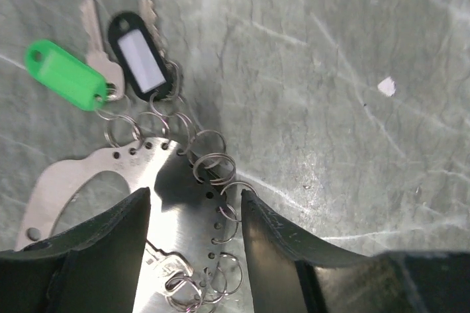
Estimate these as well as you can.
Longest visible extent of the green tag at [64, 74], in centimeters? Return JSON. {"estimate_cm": 4.9}
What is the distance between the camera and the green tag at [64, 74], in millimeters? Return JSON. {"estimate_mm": 152}
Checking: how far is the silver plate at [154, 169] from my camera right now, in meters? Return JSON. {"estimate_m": 0.161}
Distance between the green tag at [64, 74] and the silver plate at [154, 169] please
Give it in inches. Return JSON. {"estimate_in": 2.7}
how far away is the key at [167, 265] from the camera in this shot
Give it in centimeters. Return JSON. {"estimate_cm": 17.3}
